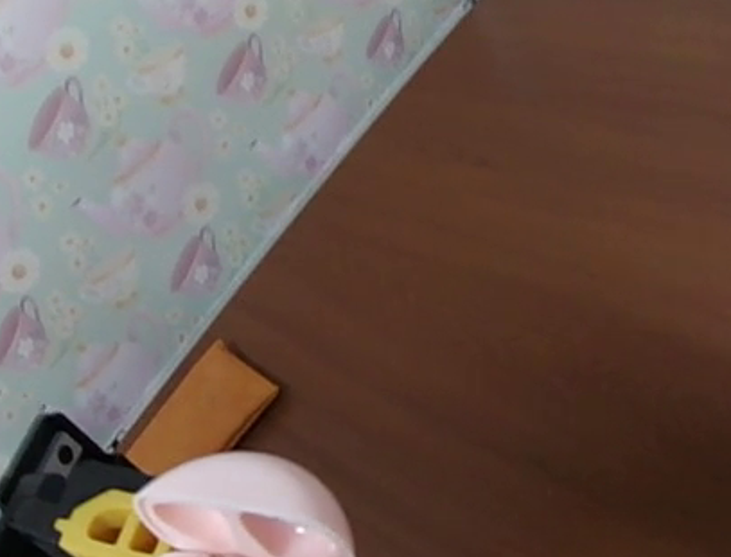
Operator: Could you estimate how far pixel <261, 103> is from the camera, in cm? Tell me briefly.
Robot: About 72.9 centimeters.
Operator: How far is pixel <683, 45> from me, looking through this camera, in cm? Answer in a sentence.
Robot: Its depth is about 59.6 centimeters.
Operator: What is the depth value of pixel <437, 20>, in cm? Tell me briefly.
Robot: Close to 86.1 centimeters.
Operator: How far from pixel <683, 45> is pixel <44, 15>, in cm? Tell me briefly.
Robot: Just about 54.6 centimeters.
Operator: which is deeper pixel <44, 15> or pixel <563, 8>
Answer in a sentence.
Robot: Pixel <563, 8> is the farther one.
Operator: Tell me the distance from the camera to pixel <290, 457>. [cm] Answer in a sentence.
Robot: It's about 52.5 centimeters away.
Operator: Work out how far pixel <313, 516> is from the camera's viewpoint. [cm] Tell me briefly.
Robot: Depth: 12.6 centimeters.
